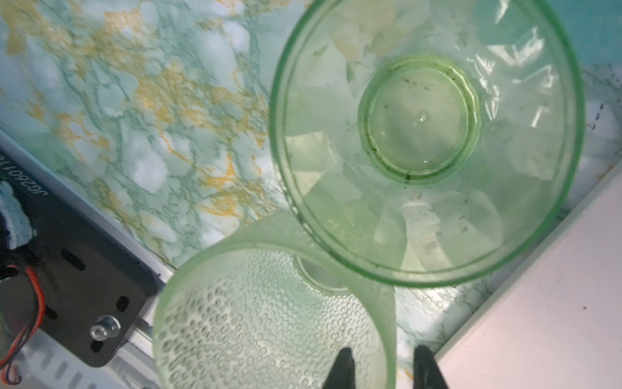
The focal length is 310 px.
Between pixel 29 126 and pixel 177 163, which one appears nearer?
pixel 177 163

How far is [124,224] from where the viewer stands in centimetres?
21.0

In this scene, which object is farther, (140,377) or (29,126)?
(140,377)

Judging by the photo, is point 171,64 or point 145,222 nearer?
point 171,64

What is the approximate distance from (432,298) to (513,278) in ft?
0.138

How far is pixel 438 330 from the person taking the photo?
0.163 meters

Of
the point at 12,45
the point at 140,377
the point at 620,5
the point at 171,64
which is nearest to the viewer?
the point at 620,5

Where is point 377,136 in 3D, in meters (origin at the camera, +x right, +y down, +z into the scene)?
(0.033, -0.026, 0.146)

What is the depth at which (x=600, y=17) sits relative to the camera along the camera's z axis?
106 mm

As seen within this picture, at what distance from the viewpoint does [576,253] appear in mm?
128

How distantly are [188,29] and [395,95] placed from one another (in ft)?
0.347

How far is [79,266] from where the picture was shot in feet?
0.699

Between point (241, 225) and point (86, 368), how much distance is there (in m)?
0.149

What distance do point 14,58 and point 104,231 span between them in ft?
0.310

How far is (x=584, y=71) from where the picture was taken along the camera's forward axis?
112 millimetres

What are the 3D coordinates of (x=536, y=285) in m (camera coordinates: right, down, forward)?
(0.112, 0.043, 0.137)

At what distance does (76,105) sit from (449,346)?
9.18 inches

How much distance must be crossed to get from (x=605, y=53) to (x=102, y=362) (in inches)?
12.28

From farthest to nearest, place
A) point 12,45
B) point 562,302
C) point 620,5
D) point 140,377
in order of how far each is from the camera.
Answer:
point 140,377
point 12,45
point 562,302
point 620,5

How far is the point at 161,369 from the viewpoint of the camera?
0.362ft

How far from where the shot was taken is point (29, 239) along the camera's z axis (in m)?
0.215

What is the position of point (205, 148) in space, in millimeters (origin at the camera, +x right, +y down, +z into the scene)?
(-53, -23, 181)

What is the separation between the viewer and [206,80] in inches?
6.73
